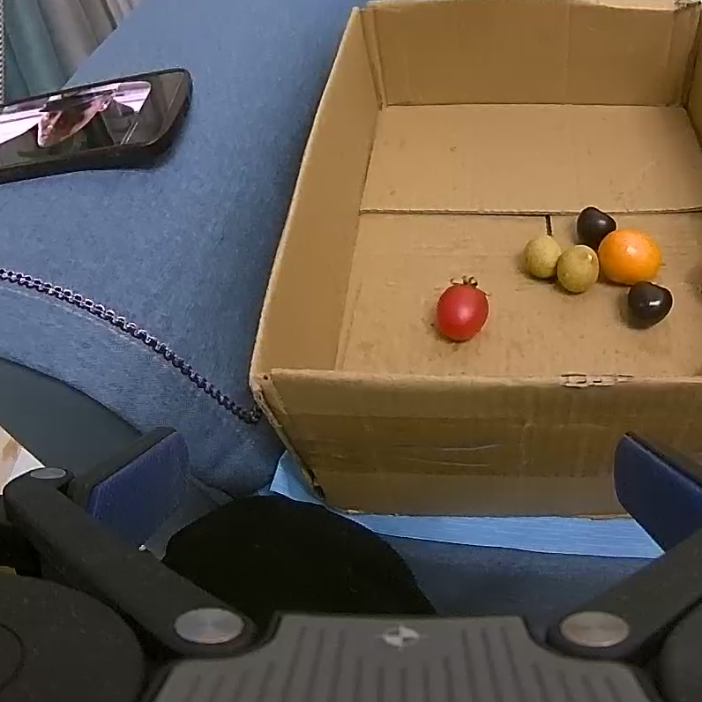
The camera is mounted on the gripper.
To tow the red tomato at 460,313 closer to the centre of the photo, which side of it should the rope be tied to, right or left?
Answer: left
If columns are counted from the image's left edge, is the phone's column number minus the red tomato at 460,313's positive or negative?
Answer: negative
Cutting away the image from the top down, is the red tomato at 460,313 gone before the phone?
Answer: no
Listing them left to right as the camera sees them, which should I name first, the phone or the orange at 627,254?
Answer: the phone
Counting pixel rows from the top of the image, which of the phone or the orange at 627,254 has the higher row index?
Answer: the orange
Want the cardboard box at 466,118 closer to the image centre? Push it from which side, right or left?
Answer: right
